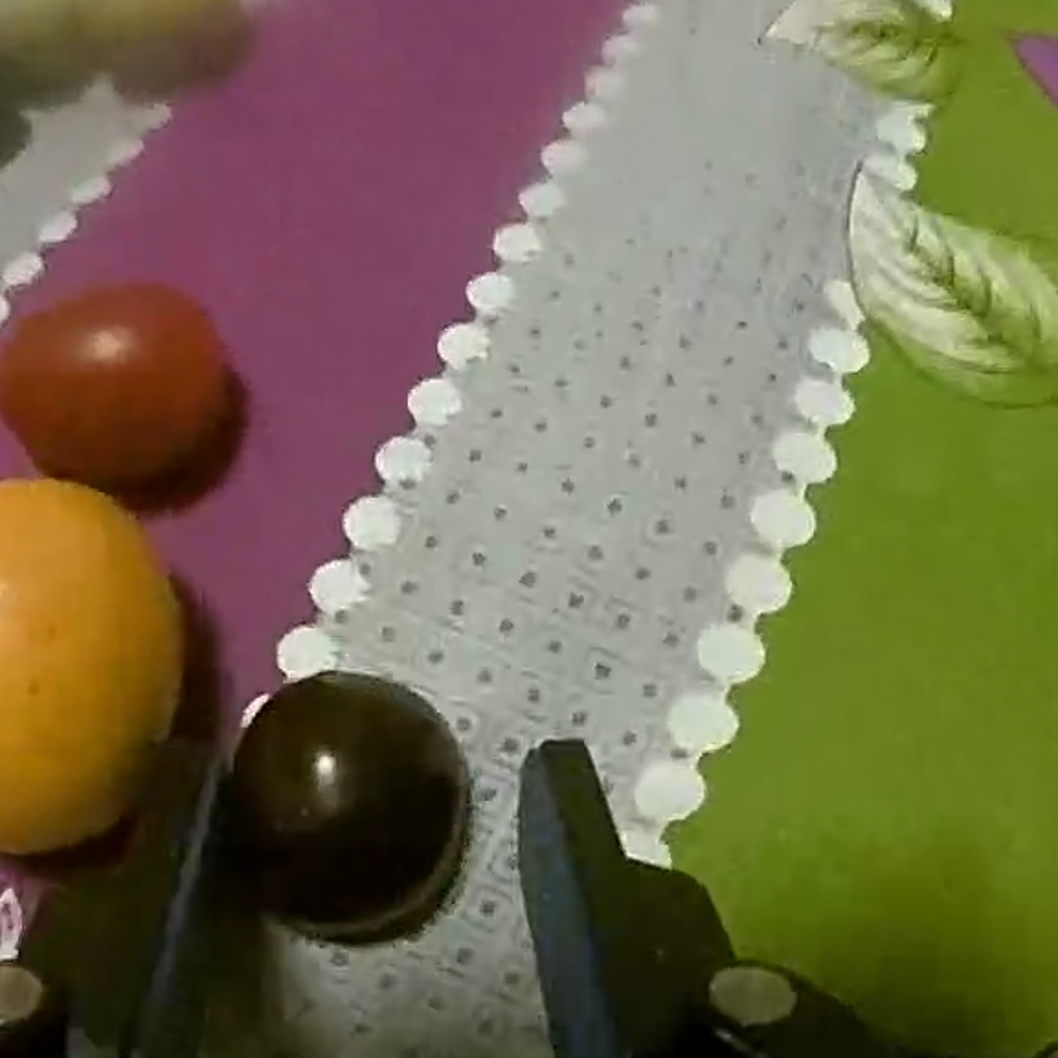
### A crop window is centered on the orange at x=24, y=660. To re-center it on the dark plum, which way should it slide, right or left?
Right

### If a sheet slid horizontally across the camera's lens and covered the orange at x=24, y=660 before the dark plum, which side did it come in from, right or left?
Left

